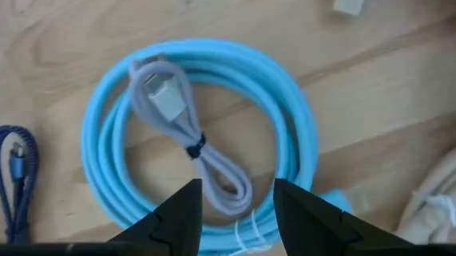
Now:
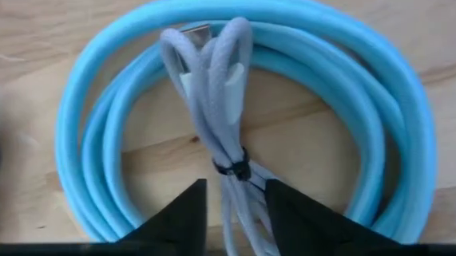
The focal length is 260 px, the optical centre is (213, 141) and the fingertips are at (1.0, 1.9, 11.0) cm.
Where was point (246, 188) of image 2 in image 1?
[203, 159]
